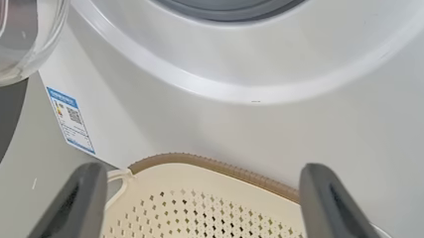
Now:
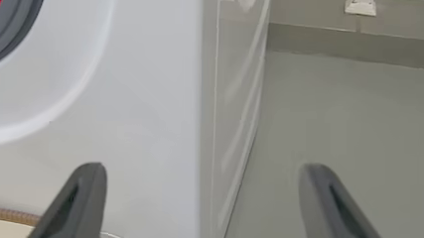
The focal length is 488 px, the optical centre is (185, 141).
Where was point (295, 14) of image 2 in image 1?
out of view
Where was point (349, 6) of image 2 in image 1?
out of view
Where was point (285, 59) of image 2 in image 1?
out of view
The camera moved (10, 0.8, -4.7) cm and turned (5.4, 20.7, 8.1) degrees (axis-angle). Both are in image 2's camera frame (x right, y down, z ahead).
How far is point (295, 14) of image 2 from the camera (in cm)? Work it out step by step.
In image 1: out of view, so can't triangulate
Estimated depth ≈ 127.2 cm
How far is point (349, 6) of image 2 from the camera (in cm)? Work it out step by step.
In image 1: out of view, so can't triangulate
Estimated depth ≈ 126.7 cm
